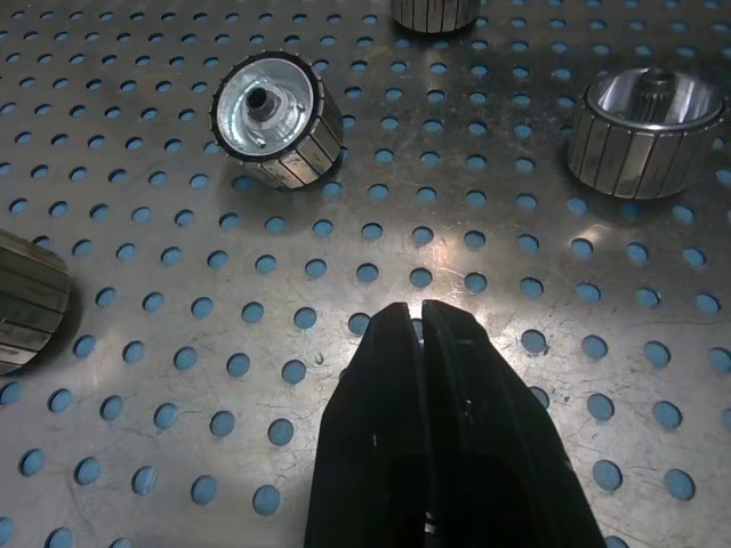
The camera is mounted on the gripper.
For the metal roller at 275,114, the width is 43 millimetres.
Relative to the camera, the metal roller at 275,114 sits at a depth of 132 millimetres.
